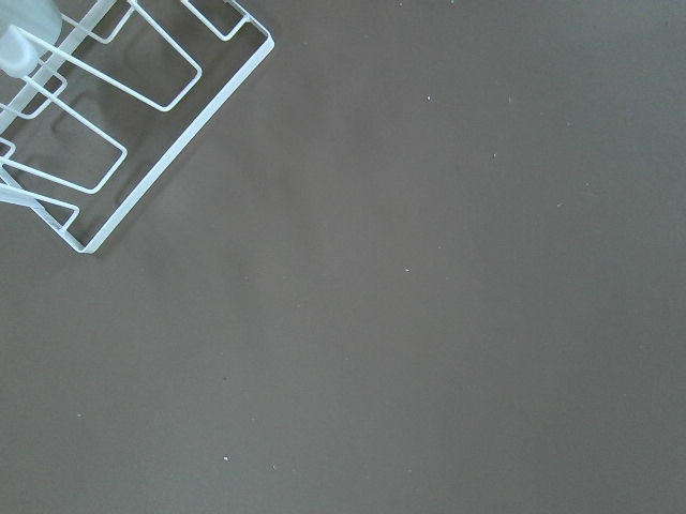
**Question:** Distance, point 44,126 to point 362,92? Measure in meters.
**Answer:** I'd say 0.264 m.

**Question:** What depth would a depth sensor at the camera report for point 204,406? Measure in meters.
**Answer:** It's roughly 0.391 m from the lens.

**Question:** Give me the depth of point 169,228. Measure in meters.
**Answer:** Somewhere near 0.399 m.

**Question:** Depth of point 78,416 from the viewer? Measure in meters.
**Answer:** I'd say 0.401 m.

**Question:** Find the depth of point 44,126. Measure in meters.
**Answer:** I'd estimate 0.411 m.

**Question:** Estimate the camera's range to point 362,92. Measure in meters.
**Answer:** 0.388 m from the camera.

**Question:** what depth is point 530,404 at
Measure in meters.
**Answer:** It's roughly 0.368 m from the lens.

**Question:** Length of the straight line joining point 530,404 and point 78,416? Measure in meters.
**Answer:** approx 0.353 m

